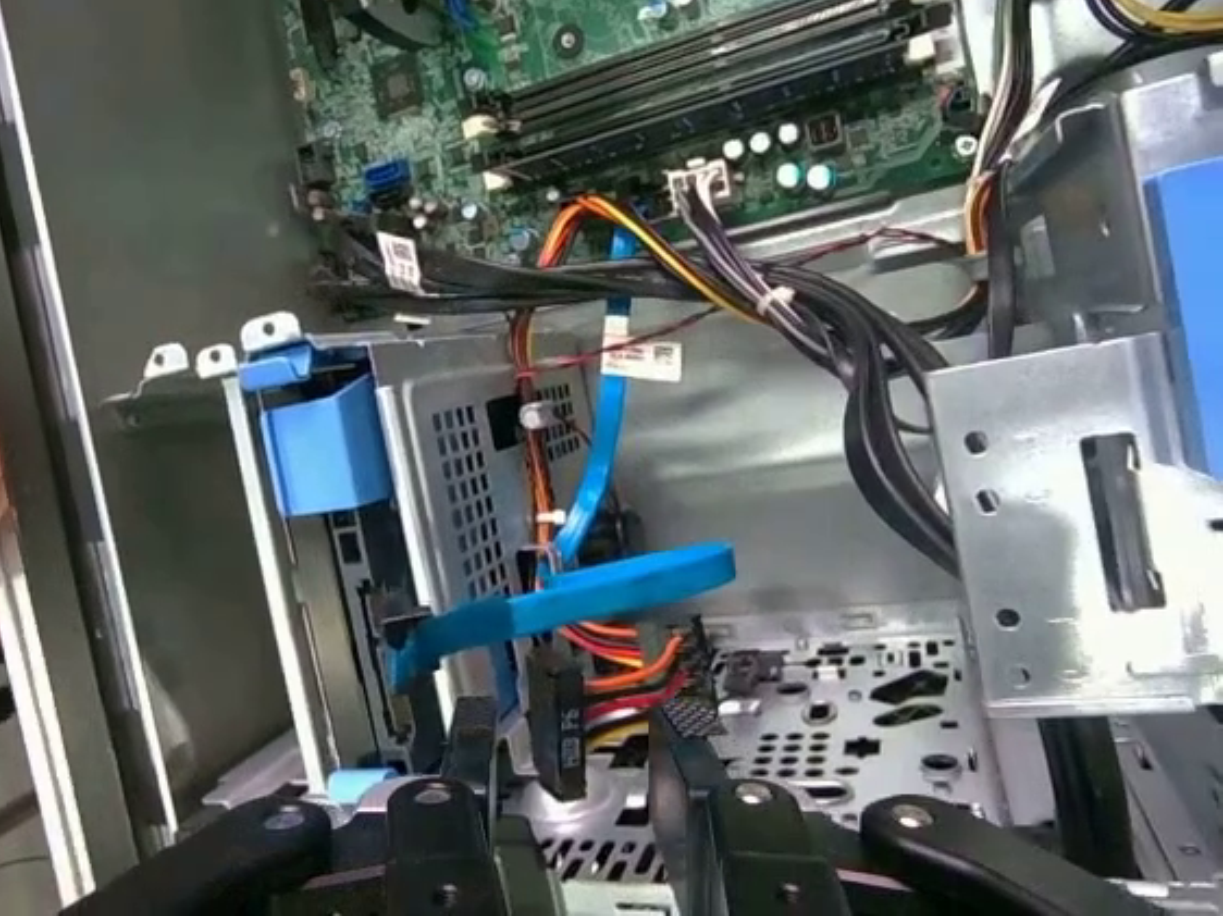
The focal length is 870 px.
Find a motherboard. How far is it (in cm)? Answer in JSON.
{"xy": [519, 40], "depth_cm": 31.8}
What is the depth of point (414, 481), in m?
0.21
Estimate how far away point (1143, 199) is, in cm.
13.1
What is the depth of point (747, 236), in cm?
29.5
